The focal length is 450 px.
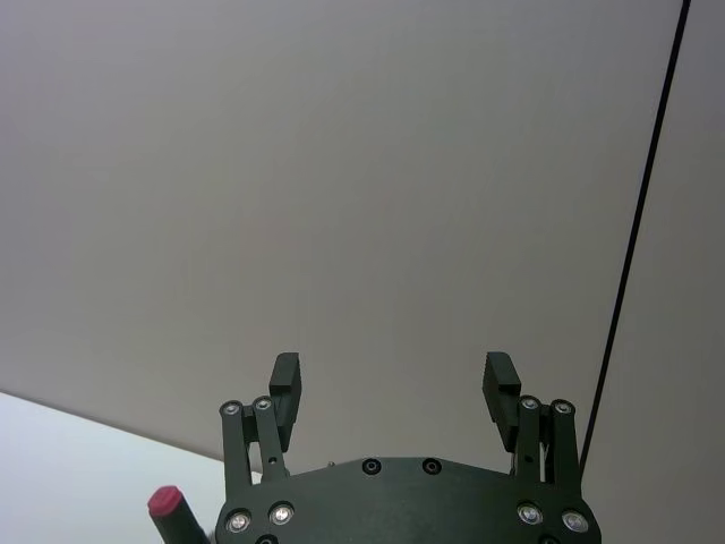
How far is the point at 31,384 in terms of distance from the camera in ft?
1.73

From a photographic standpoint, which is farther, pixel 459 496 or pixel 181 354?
pixel 181 354

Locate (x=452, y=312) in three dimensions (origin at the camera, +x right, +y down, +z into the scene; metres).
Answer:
(0.068, 0.031, 0.346)

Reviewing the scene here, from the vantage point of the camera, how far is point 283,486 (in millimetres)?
112

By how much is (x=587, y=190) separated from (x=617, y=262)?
0.05 meters

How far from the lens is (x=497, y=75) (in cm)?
29.4

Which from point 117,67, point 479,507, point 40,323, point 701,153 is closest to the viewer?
point 479,507

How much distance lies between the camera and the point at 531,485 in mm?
115

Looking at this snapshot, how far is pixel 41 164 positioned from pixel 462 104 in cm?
41.1

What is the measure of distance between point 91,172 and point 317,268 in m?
0.24

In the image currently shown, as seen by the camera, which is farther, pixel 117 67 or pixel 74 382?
pixel 74 382

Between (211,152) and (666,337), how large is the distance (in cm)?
37.5

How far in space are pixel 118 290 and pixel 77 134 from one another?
15.4cm

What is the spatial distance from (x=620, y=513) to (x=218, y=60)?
0.48 meters

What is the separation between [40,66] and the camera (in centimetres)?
40.8

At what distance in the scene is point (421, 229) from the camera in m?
0.34

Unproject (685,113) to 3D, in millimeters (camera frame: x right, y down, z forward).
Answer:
(194, -96, 266)

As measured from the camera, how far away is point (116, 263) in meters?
0.44

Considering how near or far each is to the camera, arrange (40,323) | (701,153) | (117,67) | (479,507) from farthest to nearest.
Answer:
(40,323)
(117,67)
(701,153)
(479,507)

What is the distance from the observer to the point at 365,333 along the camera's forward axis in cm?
37.4

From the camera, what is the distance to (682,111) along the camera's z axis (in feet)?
0.87

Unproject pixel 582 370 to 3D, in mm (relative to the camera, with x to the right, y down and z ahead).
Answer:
(161, 72, 326)

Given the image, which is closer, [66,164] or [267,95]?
[267,95]
